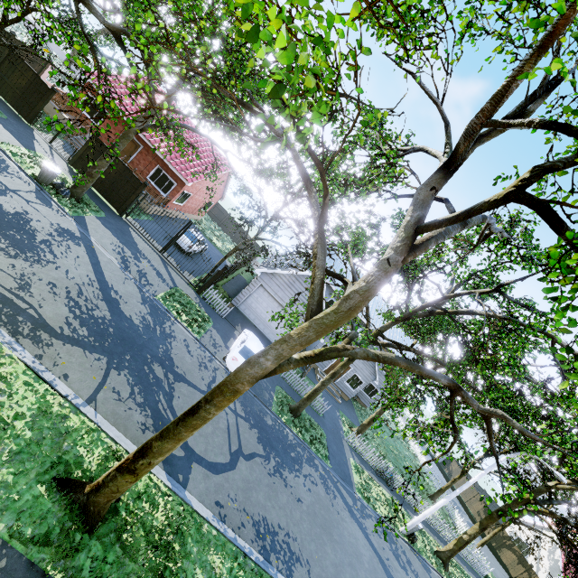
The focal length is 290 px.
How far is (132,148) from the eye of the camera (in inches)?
874

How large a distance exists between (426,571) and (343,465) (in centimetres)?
685

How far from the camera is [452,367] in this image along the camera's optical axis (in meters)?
14.5

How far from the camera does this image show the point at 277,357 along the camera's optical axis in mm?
5133

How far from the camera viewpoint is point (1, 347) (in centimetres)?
709

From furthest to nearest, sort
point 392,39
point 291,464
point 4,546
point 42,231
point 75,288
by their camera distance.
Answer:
point 291,464, point 42,231, point 75,288, point 392,39, point 4,546

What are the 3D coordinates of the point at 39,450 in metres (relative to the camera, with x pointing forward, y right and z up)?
(6.12, -5.29, -3.42)

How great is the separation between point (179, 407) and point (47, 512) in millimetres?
4799

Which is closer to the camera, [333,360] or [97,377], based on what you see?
[97,377]

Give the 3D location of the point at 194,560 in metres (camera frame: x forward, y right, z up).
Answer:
(6.98, -2.28, -6.56)

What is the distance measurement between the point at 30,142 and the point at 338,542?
2440 cm

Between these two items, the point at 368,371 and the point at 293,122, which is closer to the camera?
the point at 293,122

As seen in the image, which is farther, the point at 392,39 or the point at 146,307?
the point at 146,307

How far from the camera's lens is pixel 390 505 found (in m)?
18.4

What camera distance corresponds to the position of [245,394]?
14438 millimetres

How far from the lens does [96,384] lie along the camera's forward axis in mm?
8367

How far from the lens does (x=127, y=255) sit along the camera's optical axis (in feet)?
49.4

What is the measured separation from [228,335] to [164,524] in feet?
35.8

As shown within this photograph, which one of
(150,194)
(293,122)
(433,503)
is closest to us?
(293,122)

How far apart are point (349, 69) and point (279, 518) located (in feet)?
41.9

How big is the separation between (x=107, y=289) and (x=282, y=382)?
11.6 m

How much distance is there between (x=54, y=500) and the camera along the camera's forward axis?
18.6 ft

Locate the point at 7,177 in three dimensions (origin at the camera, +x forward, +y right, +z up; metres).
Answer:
(12.01, -11.69, 4.63)
